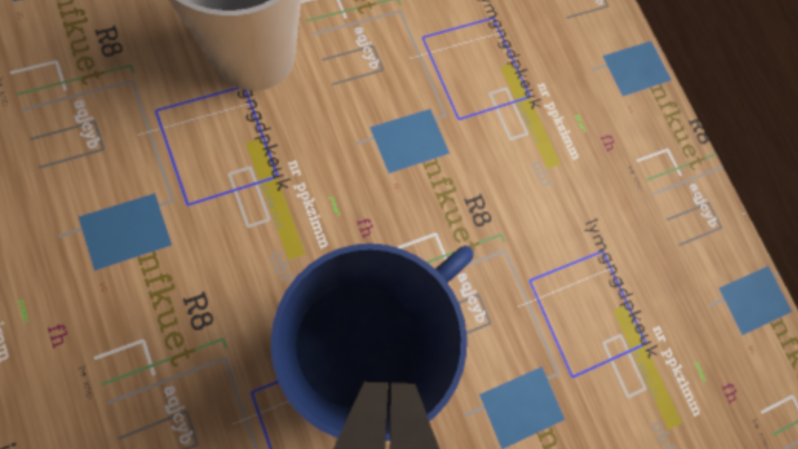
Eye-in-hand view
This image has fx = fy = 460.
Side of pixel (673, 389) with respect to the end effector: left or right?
right
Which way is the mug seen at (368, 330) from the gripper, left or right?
left
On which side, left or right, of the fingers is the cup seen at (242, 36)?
left
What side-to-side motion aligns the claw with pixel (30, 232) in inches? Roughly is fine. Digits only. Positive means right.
-10
